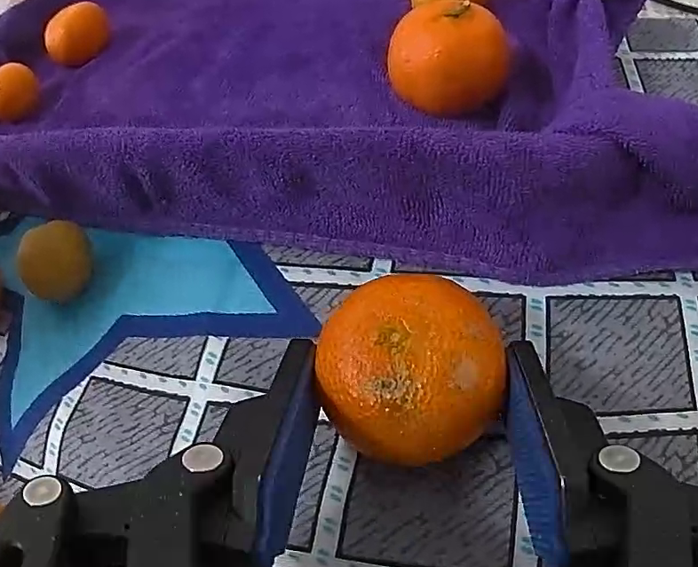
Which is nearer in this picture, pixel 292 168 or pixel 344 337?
pixel 344 337

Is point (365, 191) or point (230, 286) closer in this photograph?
point (365, 191)

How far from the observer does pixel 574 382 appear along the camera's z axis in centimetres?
12.1

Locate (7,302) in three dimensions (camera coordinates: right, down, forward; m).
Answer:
(-0.127, 0.011, 0.175)

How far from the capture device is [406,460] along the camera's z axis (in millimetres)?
104

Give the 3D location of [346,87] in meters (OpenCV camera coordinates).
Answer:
(-0.002, -0.074, 0.197)

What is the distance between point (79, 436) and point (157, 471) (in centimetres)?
8.1

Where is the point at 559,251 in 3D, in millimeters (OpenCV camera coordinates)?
(54, -7, 133)

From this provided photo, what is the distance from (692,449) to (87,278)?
18.0cm

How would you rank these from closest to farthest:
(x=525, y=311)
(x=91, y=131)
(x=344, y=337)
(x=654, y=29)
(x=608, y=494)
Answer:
(x=608, y=494) → (x=344, y=337) → (x=525, y=311) → (x=91, y=131) → (x=654, y=29)

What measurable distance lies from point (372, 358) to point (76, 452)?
0.310 ft

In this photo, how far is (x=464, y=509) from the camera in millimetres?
110

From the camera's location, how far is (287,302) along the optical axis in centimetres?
15.3

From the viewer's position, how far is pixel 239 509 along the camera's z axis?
0.07 meters

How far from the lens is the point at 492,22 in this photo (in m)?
0.16

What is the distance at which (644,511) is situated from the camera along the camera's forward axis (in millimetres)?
61

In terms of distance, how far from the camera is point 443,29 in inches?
6.13

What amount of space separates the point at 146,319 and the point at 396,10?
0.571ft

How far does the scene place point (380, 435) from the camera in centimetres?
10.1

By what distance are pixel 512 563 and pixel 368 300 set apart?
6.4 centimetres

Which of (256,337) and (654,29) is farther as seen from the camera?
(654,29)

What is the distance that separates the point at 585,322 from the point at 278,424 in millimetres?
83

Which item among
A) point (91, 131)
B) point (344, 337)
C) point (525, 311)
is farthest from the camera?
point (91, 131)
